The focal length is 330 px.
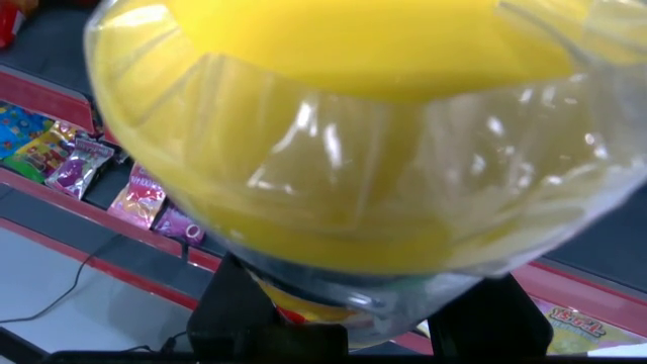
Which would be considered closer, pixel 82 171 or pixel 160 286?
pixel 82 171

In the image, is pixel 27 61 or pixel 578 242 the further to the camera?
pixel 27 61

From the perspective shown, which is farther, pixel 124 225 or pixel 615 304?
pixel 124 225

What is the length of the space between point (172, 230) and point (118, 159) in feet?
0.808

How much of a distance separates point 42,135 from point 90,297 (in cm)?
55.6

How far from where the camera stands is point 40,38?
1.458 ft

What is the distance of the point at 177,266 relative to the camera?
3.572ft

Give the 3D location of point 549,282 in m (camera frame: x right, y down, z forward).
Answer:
(0.226, 0.098, 0.330)

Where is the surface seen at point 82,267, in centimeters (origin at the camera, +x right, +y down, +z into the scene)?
(-81.4, 28.3, 113.4)

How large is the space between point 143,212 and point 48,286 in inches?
26.14

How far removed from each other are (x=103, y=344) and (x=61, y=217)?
0.445 m

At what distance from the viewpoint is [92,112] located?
15.42 inches

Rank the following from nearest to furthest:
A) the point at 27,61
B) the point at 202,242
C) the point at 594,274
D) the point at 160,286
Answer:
the point at 594,274, the point at 27,61, the point at 202,242, the point at 160,286

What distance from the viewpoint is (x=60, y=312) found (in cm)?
106.4

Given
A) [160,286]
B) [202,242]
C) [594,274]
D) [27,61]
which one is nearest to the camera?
[594,274]

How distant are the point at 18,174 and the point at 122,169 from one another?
22.3 cm

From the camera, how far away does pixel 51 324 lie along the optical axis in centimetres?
104.6

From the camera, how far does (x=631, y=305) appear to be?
1.055 ft

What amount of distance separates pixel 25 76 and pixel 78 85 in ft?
0.202

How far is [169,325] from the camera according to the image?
1065 mm

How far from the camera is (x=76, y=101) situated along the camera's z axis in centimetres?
39.1

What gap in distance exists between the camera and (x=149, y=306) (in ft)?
3.569

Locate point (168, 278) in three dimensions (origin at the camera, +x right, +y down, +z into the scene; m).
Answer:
(-0.492, 0.303, 1.070)
